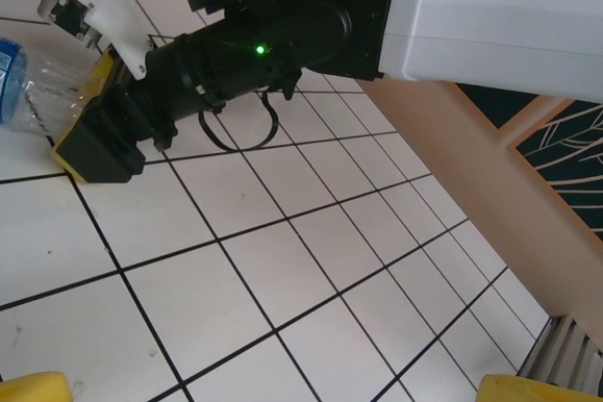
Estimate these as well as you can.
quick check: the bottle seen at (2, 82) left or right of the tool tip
left
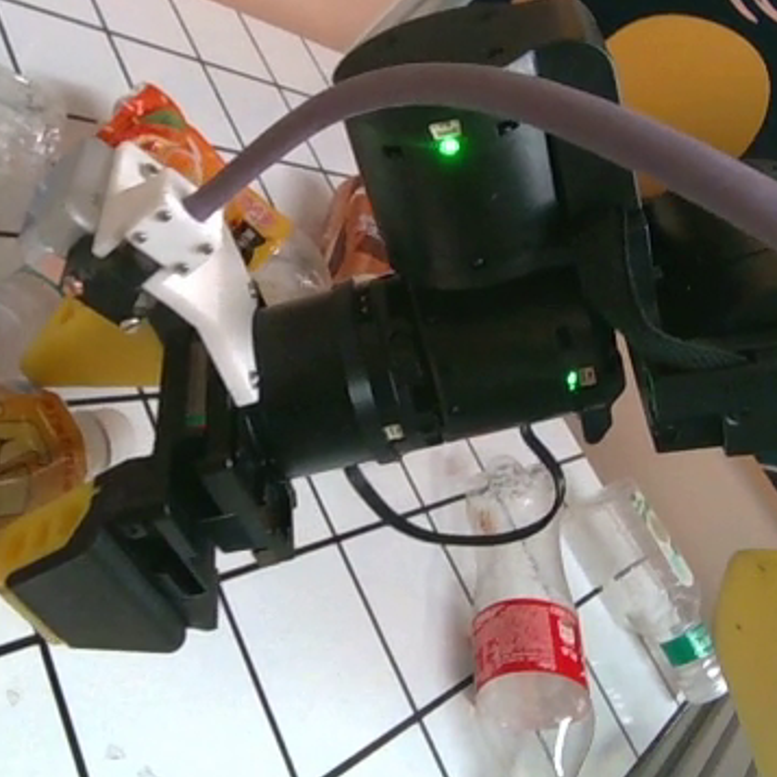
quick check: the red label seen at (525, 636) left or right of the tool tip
right
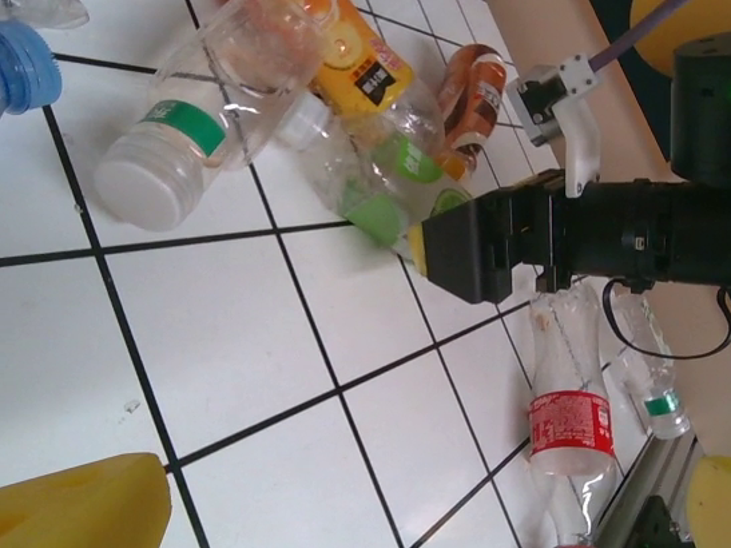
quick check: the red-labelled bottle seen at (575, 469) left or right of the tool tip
right
